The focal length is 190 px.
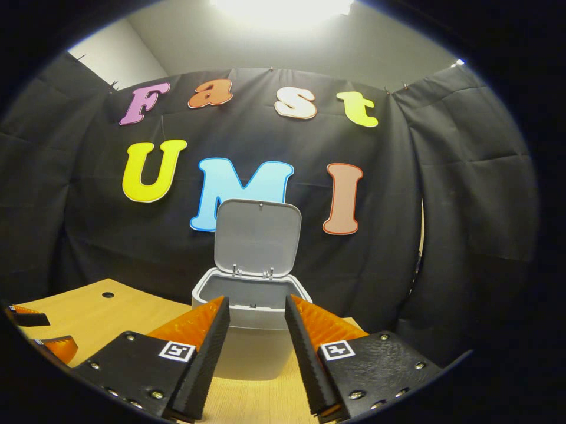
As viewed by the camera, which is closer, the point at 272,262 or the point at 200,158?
the point at 272,262

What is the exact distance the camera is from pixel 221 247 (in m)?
0.425

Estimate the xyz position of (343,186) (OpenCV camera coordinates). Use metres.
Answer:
(0.235, -0.112, 0.695)

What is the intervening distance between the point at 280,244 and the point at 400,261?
1.924 feet

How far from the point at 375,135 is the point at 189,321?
930 mm

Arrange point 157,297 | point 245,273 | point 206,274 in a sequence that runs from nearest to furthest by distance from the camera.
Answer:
point 206,274, point 245,273, point 157,297

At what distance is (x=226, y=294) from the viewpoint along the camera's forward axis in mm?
425

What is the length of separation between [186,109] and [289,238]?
0.787 m

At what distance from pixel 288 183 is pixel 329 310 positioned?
62.6 centimetres

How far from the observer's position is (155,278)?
0.607 meters

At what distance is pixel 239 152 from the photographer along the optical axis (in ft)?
2.162

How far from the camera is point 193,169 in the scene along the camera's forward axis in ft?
2.082

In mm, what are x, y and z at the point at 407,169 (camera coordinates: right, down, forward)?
(558, -215, 683)

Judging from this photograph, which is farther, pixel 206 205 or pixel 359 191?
pixel 359 191

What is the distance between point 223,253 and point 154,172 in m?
0.516

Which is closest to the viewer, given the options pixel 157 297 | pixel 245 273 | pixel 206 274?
pixel 206 274

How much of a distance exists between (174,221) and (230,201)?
0.358 meters

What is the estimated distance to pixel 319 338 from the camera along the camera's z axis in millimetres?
78

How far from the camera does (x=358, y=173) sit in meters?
0.704

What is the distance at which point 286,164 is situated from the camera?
26.04 inches

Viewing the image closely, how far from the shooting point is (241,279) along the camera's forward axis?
1.414 ft

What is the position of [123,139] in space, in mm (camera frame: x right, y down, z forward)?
(-743, -413, 593)
